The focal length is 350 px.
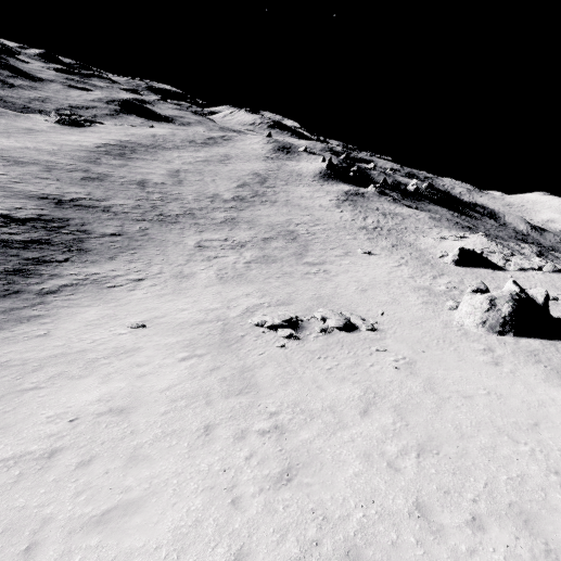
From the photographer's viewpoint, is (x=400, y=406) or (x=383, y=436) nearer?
(x=383, y=436)

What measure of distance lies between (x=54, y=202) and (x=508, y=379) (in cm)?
4121

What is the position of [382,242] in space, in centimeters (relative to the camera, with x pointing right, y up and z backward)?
(1414, 529, -4848)

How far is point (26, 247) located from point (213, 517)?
992 inches

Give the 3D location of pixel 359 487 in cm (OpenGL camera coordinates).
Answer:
(195, -511, -867)

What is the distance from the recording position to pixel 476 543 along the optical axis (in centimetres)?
738

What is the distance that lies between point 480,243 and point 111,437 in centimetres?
4938

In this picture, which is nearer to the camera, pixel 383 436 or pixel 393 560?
pixel 393 560

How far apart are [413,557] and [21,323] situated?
60.8 feet

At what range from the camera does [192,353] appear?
1571 centimetres

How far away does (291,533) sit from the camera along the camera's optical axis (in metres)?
7.46

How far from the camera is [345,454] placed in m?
9.82

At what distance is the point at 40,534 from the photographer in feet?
23.9

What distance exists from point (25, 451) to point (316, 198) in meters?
65.2

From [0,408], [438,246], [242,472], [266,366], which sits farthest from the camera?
[438,246]

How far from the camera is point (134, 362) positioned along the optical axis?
14554mm

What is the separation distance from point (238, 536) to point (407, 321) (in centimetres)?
1644

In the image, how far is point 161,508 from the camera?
26.2 ft

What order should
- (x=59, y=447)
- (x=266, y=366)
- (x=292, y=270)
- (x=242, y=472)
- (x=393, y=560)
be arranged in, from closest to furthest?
(x=393, y=560) → (x=242, y=472) → (x=59, y=447) → (x=266, y=366) → (x=292, y=270)

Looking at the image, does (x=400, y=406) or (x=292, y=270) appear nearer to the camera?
(x=400, y=406)

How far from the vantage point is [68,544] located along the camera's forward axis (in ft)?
23.3

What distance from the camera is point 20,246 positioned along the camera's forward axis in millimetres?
24583

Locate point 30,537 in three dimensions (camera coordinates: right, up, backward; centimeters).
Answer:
(-523, -538, -721)
